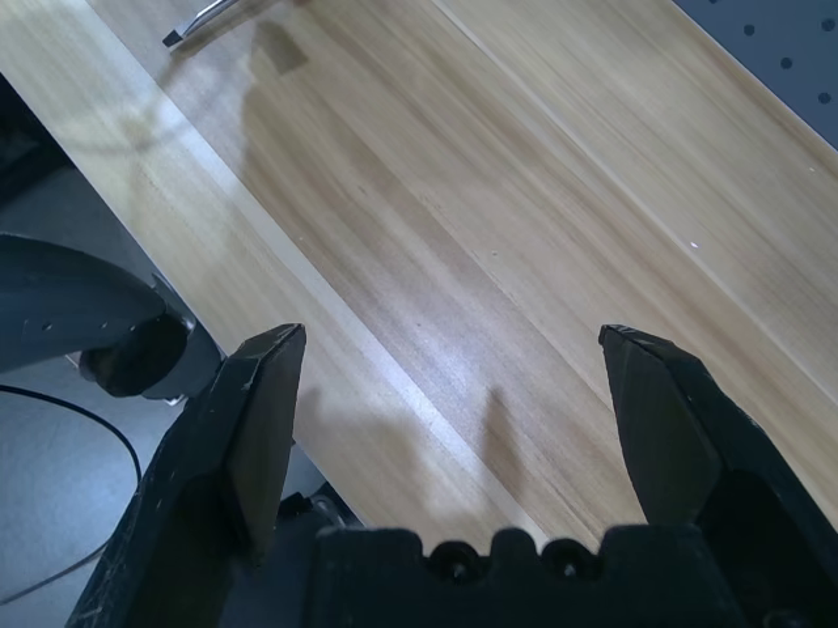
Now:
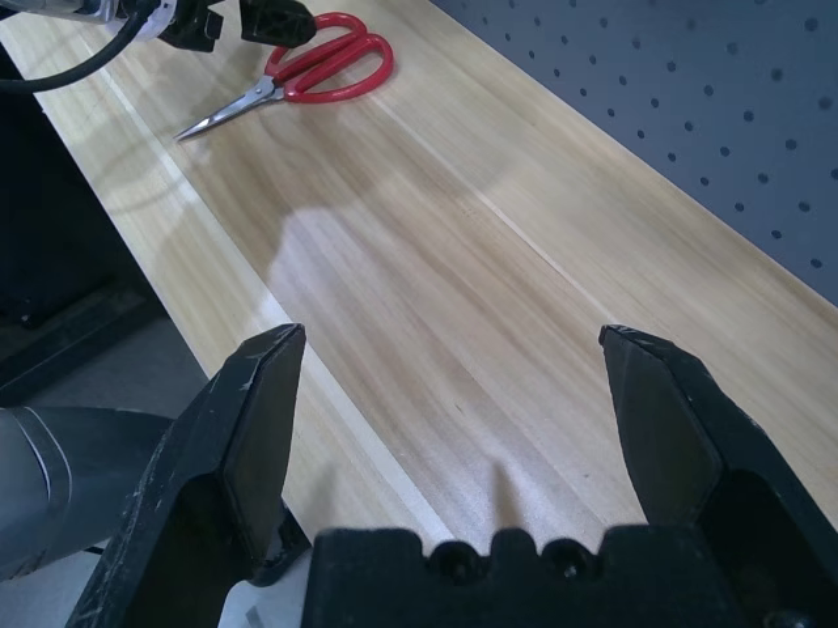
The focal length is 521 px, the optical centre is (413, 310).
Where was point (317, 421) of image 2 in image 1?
[207, 207]
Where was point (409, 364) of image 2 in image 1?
[307, 144]
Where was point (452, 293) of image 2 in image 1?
[355, 67]
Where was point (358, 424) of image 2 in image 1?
[252, 208]
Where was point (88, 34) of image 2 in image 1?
out of view
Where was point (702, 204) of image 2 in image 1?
out of view
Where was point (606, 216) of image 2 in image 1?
out of view
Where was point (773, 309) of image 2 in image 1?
[694, 82]
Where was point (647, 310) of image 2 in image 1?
[566, 84]
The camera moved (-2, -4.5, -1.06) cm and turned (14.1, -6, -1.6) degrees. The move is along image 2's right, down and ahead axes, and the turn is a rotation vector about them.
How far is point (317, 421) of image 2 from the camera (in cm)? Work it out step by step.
Same point in image 1: (207, 207)
Lens distortion: small
Without the rotation = (207, 207) rotated by (-14.1, 6, 1.6) degrees = (272, 333)
Shift in y = 333 - 421 = -88 px
Pixels from centre = 333 - 310 = 23 px
Depth = (focal length · move down - pixels from centre · move ahead) / shift = (521 · (-4.5) - 23 · (-1.06)) / (-88) = (-2344.5 - (-24.38)) / (-88) = -2320.12 / (-88) = 26.4 cm
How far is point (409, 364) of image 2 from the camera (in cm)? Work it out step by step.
Same point in image 1: (307, 144)
Lens distortion: small
Without the rotation = (307, 144) rotated by (-14.1, 6, 1.6) degrees = (369, 277)
Shift in y = 277 - 364 = -87 px
Pixels from centre = 277 - 310 = -33 px
Depth = (focal length · move down - pixels from centre · move ahead) / shift = (521 · (-4.5) - (-33) · (-1.06)) / (-87) = (-2344.5 - 34.98) / (-87) = -2379.48 / (-87) = 27.4 cm
